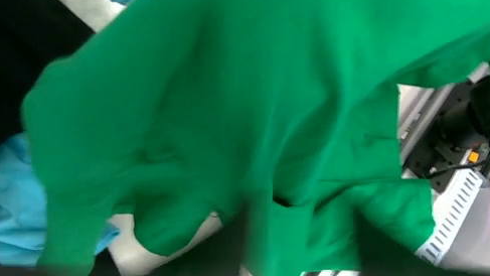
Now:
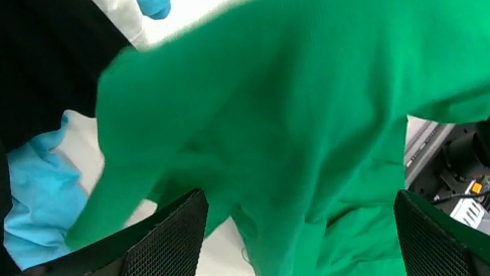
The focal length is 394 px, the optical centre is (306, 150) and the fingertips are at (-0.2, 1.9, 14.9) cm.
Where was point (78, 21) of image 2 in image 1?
[34, 13]
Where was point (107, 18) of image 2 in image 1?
[66, 8]
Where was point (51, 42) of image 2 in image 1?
[8, 38]
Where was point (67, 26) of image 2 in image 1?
[22, 19]
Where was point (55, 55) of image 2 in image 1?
[16, 51]
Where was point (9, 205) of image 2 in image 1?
out of view
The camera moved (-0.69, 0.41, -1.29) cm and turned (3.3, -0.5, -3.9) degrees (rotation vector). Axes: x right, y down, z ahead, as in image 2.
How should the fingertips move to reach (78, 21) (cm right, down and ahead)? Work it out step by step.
Same point in image 1: (34, 13)
Lens distortion: small
Without the rotation = (34, 13) rotated by (-3.3, 0.5, 3.9) degrees = (53, 21)
Shift in x = 53 − 78 = -25 px
Pixels from centre = 53 − 306 = -253 px
Depth = (focal length × move right − pixels from centre × move ahead) / shift = (394 × (-0.69) − (-253) × (-1.29)) / (-25) = (-271.86 − 326.37) / (-25) = -598.23 / (-25) = 23.9 cm
Right of the camera ≈ -14.0 cm
Down from the camera ≈ -7.9 cm
Offset = (right, down, depth) − fingertips = (-14.0, -7.9, 23.9) − (-0.2, 1.9, 14.9) = (-13.8, -9.8, 9.0) cm
Is that point where the fingertips would close? no
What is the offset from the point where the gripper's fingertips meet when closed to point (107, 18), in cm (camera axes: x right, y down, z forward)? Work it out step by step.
Same point in image 1: (66, 8)
Lens distortion: small
Without the rotation = (66, 8) rotated by (-3.3, 0.5, 3.9) degrees = (85, 18)
Shift in x = 85 − 107 = -22 px
Pixels from centre = 85 − 306 = -221 px
Depth = (focal length × move right − pixels from centre × move ahead) / shift = (394 × (-0.69) − (-221) × (-1.29)) / (-22) = (-271.86 − 285.09) / (-22) = -556.95 / (-22) = 25.3 cm
Right of the camera ≈ -13.0 cm
Down from the camera ≈ -8.6 cm
Offset = (right, down, depth) − fingertips = (-13.0, -8.6, 25.3) − (-0.2, 1.9, 14.9) = (-12.8, -10.5, 10.4) cm
Is that point where the fingertips would close? no
